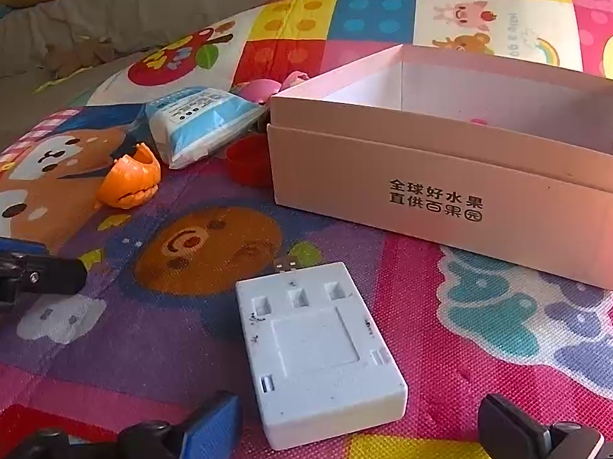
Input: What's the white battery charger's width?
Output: It measures about 4.8 cm.
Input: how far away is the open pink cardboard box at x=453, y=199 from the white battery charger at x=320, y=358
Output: I get 11.0 cm.
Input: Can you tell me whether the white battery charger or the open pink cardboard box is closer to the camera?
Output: The white battery charger is closer to the camera.
